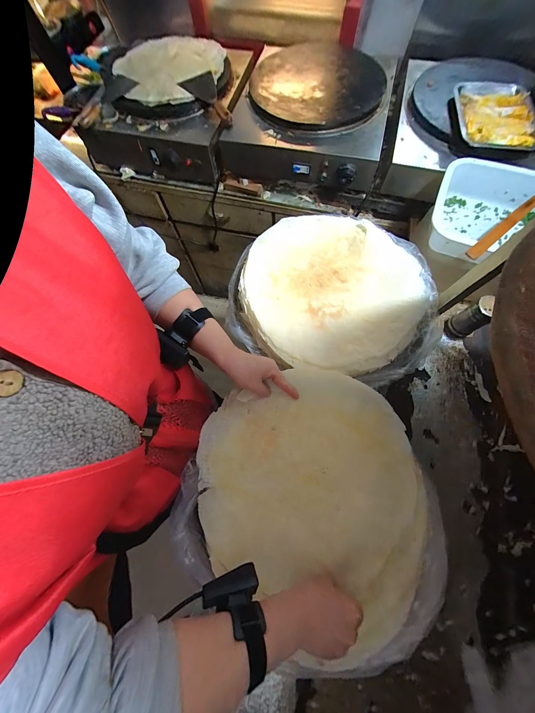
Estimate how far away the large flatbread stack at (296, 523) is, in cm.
39.2
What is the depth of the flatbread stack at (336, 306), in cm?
49.5
